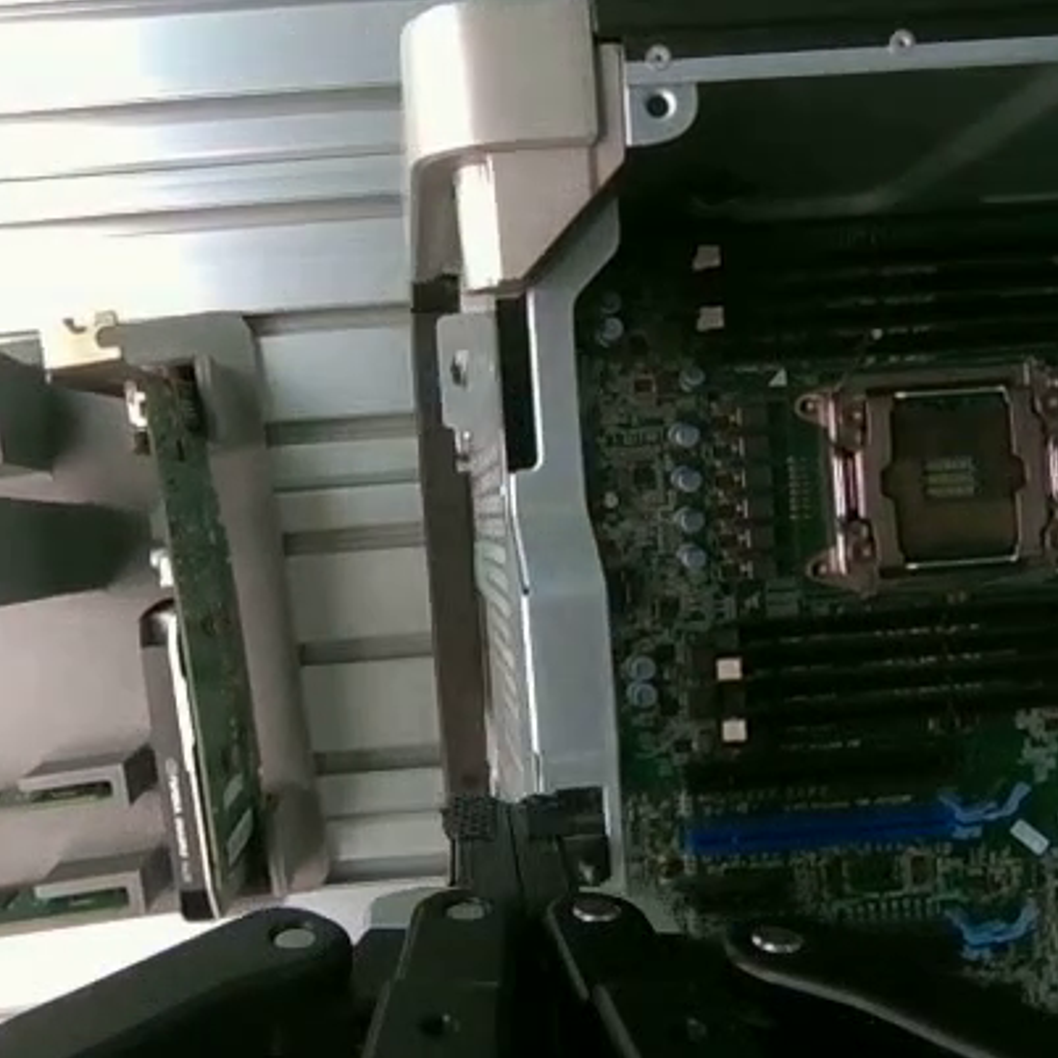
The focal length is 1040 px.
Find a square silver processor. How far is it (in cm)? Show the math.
Pixel: (948, 459)
Opposite edges: (937, 371), (954, 581)
Size in the image = sqrt((954 - 937)^2 + (581 - 371)^2) = 211 px
Physical size ≈ 7.2 cm
Depth = focal length * physical size / size in the image = 1040 * 7.2 / 211 = 35.5 cm
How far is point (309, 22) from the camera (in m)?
0.373
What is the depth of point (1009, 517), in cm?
35.3
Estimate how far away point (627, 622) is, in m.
0.353
